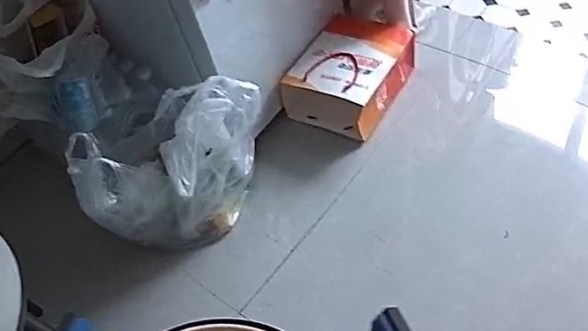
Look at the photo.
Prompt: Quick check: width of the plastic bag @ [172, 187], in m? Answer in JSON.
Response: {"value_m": 0.340}

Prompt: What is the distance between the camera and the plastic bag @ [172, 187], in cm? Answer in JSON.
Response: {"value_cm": 95.6}

